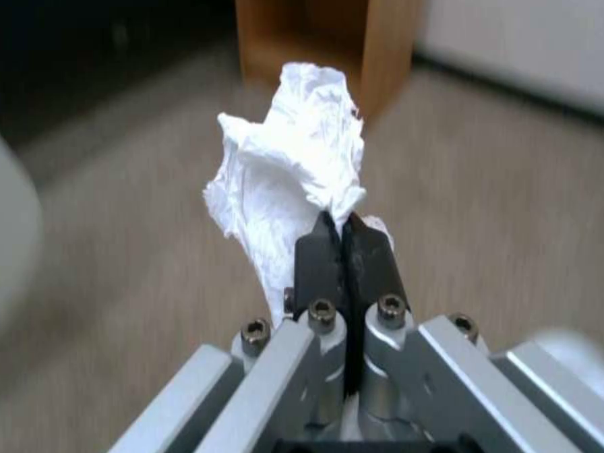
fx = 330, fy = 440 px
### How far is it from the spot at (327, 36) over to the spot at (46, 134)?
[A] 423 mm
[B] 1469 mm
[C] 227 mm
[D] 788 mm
[D]

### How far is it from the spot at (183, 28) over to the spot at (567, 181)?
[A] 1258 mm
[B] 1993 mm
[A]

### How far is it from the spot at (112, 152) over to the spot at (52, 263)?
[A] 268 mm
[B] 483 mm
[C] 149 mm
[A]

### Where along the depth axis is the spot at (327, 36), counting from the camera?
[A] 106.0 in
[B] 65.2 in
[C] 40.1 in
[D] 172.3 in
[C]

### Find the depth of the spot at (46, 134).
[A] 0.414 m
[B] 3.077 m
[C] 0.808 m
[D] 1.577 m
[C]

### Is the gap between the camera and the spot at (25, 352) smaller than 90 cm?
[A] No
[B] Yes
[B]

